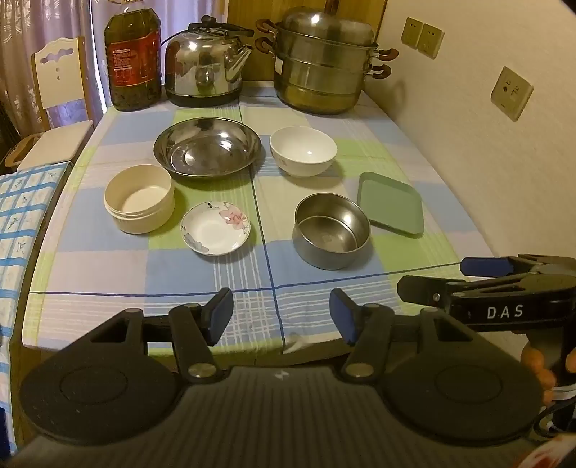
Input: From the camera, how far is pixel (385, 300) in centimeters? Use a full sentence.
Output: From where the picture was taken, pixel (385, 300) is about 28.8 cm away.
Input: Estimate the distance between the camera and pixel (321, 310). Measure in centimeters. Use a full sentence.
Output: The camera is separated from pixel (321, 310) by 27.1 cm.
Input: Could you tell me how far apart pixel (385, 300) and pixel (321, 310) really are in centimeters? Use a full sentence.
Output: In the real scene, pixel (385, 300) and pixel (321, 310) are separated by 9.8 cm, point to point.
